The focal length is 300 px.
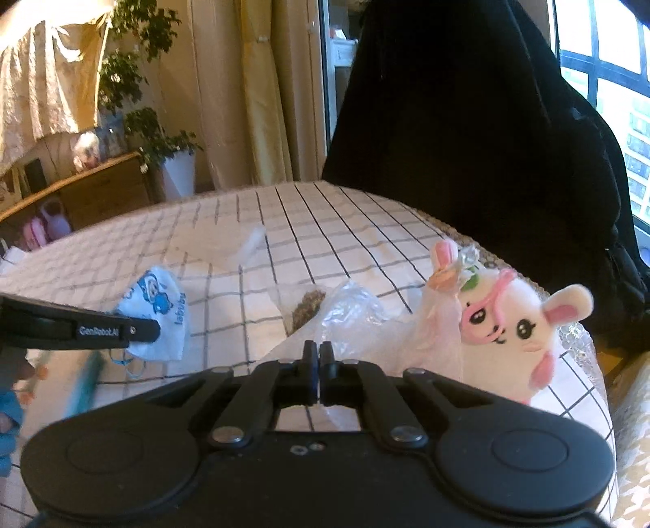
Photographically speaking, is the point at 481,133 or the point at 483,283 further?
the point at 481,133

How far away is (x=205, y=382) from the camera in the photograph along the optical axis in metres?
0.080

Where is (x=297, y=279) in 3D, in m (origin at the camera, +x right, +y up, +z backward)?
(-0.023, -0.002, -0.316)

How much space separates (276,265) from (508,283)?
0.246 metres

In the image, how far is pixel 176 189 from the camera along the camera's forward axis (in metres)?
1.518

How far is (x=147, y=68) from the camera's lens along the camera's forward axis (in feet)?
3.877

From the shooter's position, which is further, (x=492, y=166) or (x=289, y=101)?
(x=289, y=101)

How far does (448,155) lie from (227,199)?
0.401 metres

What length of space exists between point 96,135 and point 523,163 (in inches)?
74.66

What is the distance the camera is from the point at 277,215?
17.80 inches

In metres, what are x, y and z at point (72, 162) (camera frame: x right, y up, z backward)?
(-1.438, 0.669, -1.224)

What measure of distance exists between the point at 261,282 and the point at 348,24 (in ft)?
5.542

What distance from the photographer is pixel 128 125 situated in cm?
131.8

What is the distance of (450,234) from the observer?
15.06 inches

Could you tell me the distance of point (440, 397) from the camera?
0.071 meters

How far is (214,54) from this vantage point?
116.9 cm

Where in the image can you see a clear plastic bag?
(354, 317)

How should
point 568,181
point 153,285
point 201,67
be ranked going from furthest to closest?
1. point 201,67
2. point 568,181
3. point 153,285
